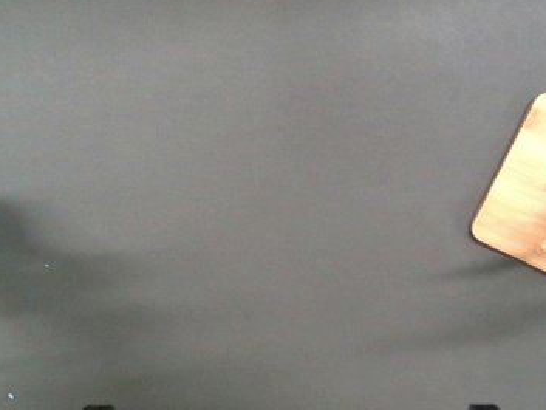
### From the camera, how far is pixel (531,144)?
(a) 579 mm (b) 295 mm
(a)

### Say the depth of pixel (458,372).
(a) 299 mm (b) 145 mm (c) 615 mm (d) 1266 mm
(c)

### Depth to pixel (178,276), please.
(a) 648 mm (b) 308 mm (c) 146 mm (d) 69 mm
(a)

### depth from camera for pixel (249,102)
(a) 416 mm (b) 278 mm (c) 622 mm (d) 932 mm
(c)

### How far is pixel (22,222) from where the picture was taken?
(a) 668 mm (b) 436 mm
(a)

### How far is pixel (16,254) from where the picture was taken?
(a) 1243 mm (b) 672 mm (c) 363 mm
(b)

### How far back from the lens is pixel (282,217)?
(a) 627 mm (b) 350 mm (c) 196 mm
(a)

